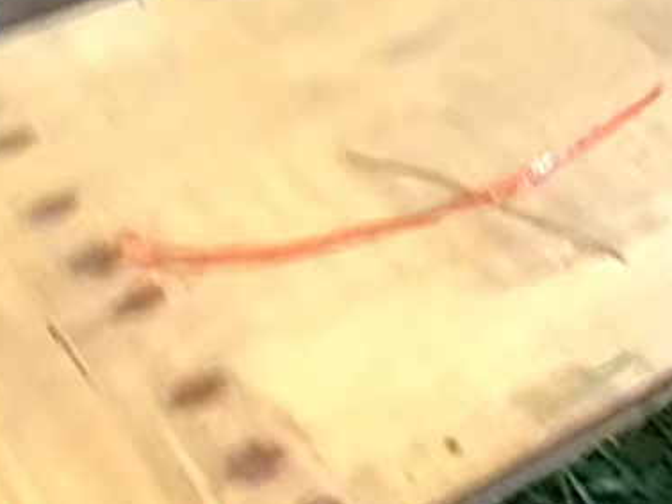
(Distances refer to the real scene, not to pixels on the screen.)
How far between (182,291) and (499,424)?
171mm

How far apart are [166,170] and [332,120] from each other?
10.1 centimetres

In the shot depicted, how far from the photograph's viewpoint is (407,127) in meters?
0.698

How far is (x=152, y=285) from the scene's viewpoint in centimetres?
58.5

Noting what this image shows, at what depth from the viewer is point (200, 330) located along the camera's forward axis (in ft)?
1.848

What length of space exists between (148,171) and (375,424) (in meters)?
0.224

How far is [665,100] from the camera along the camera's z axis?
0.688m

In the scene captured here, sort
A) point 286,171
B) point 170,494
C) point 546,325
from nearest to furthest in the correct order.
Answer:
point 170,494 < point 546,325 < point 286,171

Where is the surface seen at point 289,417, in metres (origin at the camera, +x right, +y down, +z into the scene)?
(-0.021, 0.074, 0.523)

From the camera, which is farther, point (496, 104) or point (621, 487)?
point (621, 487)

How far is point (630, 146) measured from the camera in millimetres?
658

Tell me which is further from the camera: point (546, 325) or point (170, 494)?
point (546, 325)

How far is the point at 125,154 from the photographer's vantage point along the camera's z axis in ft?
2.222

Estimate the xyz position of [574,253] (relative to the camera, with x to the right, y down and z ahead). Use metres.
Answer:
(0.118, 0.001, 0.594)

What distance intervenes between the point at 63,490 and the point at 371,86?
336 millimetres

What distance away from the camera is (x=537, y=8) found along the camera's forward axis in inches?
30.93

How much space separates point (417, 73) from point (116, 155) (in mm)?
191

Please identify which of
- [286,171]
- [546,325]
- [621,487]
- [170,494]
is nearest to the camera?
[170,494]

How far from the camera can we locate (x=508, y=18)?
30.49 inches

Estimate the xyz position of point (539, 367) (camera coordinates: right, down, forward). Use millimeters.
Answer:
(92, 53, 539)

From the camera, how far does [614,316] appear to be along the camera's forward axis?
0.560 metres

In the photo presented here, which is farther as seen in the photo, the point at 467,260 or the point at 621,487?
the point at 621,487
